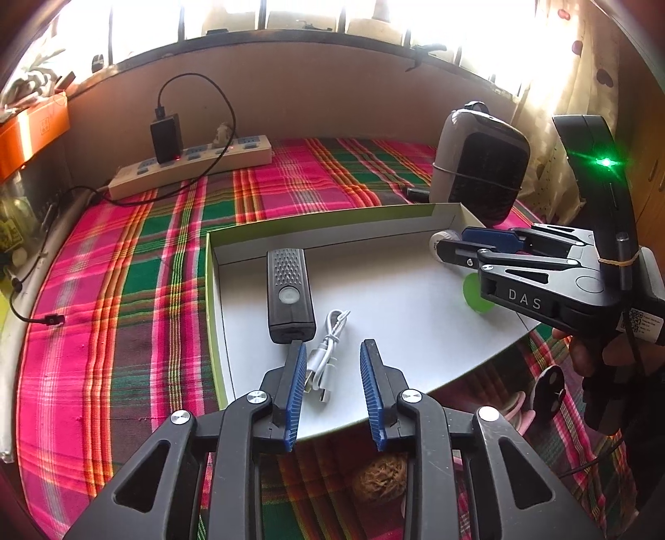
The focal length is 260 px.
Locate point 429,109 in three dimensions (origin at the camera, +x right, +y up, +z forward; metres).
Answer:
(0.212, 0.378, 0.437)

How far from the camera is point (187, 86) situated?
27.5cm

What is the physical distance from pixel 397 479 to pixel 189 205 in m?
0.309

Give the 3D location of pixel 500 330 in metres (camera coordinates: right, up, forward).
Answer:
(0.139, -0.039, 0.177)

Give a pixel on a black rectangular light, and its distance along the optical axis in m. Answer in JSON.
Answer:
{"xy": [288, 290], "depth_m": 0.155}

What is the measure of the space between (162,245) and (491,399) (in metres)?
0.304

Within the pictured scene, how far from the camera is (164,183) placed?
0.920ft

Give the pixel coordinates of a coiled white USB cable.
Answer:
(328, 353)

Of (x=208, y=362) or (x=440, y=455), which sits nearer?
(x=440, y=455)

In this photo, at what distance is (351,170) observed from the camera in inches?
13.28

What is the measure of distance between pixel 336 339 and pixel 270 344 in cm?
4.1

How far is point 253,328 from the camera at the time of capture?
0.523 ft

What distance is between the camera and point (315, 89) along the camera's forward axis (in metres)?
0.361

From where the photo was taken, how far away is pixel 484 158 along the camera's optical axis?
21.0 cm

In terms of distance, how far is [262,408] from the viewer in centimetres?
7.3

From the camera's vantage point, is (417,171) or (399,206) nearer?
(399,206)

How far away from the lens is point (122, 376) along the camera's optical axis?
4.80 inches

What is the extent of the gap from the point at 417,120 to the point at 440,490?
1.955ft

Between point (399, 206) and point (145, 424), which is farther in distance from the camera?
point (399, 206)
